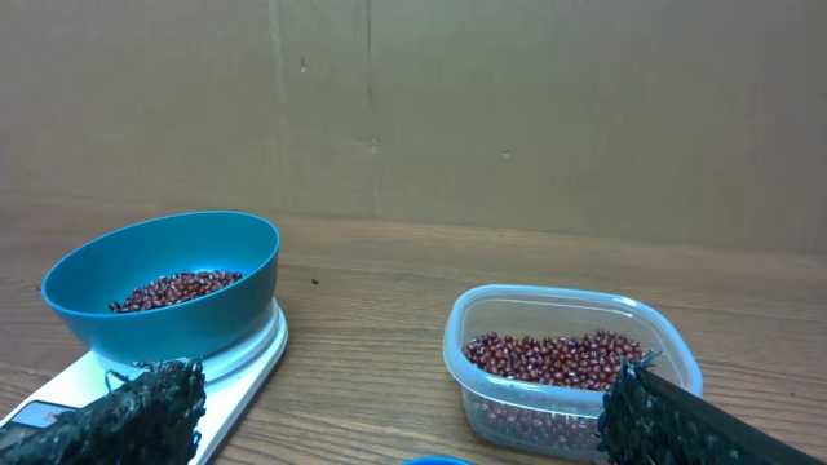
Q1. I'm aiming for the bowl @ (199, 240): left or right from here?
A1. left

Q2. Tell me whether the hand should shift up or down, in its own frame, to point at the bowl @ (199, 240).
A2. down

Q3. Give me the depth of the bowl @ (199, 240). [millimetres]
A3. 410 millimetres

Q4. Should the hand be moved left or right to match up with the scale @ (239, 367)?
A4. left

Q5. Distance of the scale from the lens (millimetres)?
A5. 323 millimetres

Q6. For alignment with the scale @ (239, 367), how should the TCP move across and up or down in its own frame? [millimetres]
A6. 133 millimetres left, 160 millimetres down

